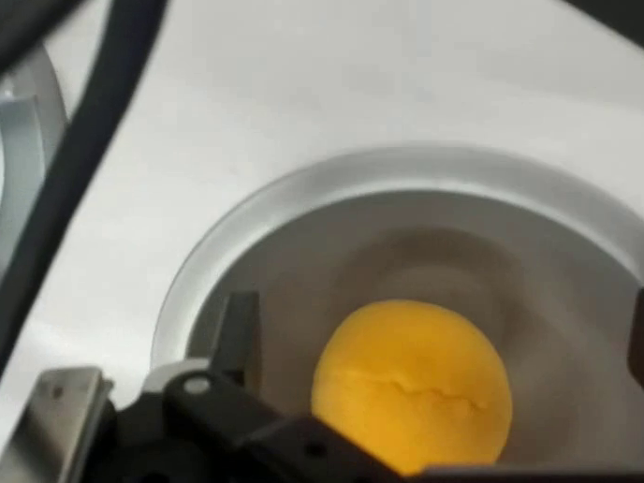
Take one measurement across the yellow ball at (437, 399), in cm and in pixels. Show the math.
Actual span ≈ 5.9 cm
Endpoints: (335, 331), (505, 444)
Span in pixels = √((505 − 335)² + (444 − 331)²) = 204 px
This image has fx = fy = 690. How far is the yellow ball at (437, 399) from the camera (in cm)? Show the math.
Distance from the camera = focal length × actual span / span in pixels = 690 × 5.9 / 204 = 20.0 cm
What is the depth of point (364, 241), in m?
0.196
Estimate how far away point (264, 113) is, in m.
0.182
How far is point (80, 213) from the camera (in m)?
0.204
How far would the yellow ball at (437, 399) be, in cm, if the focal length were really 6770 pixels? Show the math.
Distance from the camera = focal length × actual span / span in pixels = 6770 × 5.9 / 204 = 195.8 cm
